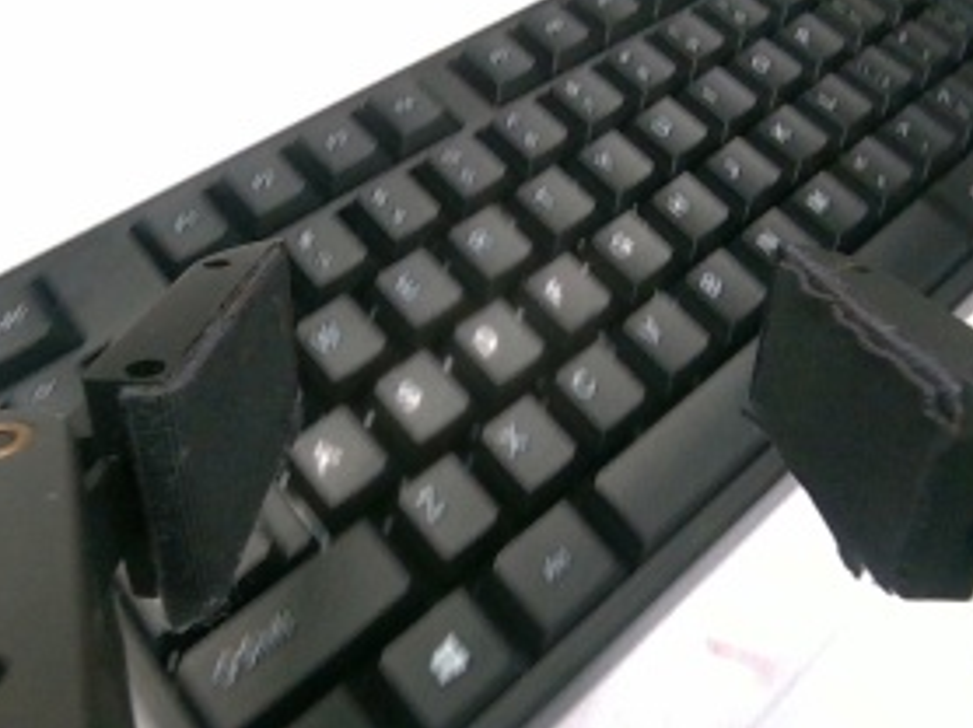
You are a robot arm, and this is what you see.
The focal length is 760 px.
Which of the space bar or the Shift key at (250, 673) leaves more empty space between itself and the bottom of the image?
the space bar
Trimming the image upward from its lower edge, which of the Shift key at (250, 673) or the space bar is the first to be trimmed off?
the Shift key
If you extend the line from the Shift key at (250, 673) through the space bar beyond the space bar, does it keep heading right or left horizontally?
right
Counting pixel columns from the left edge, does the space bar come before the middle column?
no
